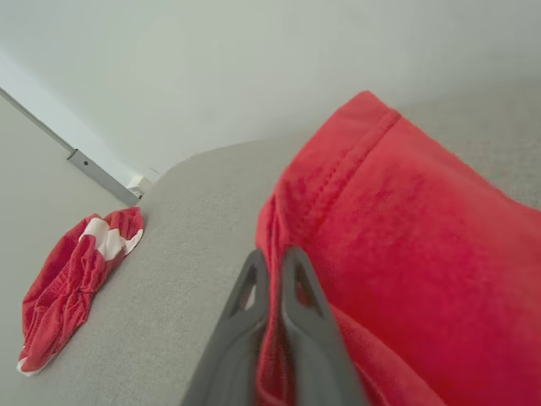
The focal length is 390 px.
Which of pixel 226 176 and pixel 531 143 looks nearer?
pixel 531 143

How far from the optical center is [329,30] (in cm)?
54.7

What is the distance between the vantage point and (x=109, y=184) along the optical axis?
1.21 metres

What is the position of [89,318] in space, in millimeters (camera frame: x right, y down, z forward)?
(-205, 132, 439)

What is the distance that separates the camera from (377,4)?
48.7 cm

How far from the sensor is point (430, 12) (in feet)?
1.52

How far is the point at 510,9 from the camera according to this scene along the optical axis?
16.40 inches

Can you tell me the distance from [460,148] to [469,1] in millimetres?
273

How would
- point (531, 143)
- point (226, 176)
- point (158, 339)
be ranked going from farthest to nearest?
point (226, 176) → point (158, 339) → point (531, 143)

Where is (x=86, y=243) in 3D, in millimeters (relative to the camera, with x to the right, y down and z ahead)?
(-224, 50, 477)

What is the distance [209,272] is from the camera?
1.095 feet

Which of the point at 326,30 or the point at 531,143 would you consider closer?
the point at 531,143

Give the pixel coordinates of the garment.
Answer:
[493,290]

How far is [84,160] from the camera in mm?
1157

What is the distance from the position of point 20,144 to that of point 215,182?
2.852 ft

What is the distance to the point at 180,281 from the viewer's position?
1.157 feet

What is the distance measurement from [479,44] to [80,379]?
23.06 inches

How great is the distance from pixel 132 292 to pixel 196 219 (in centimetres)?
10.1
